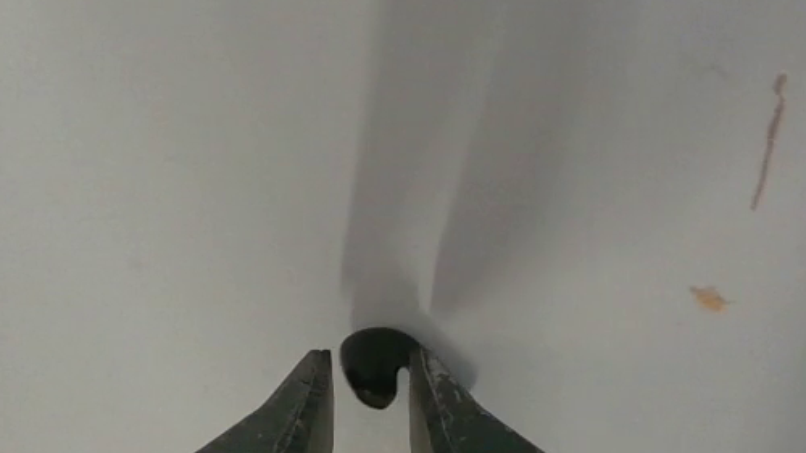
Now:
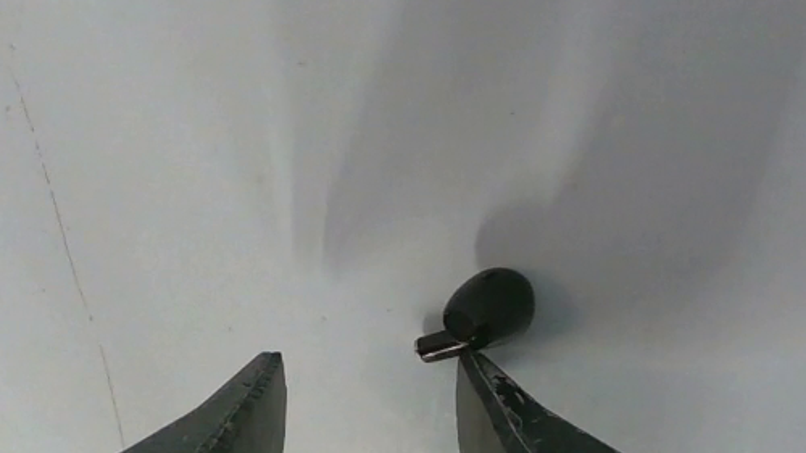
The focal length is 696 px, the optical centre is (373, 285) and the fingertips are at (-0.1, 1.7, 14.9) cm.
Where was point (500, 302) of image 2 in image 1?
[377, 353]
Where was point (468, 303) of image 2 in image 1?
[354, 359]
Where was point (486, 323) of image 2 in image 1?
[371, 376]
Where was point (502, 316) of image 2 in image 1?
[385, 369]
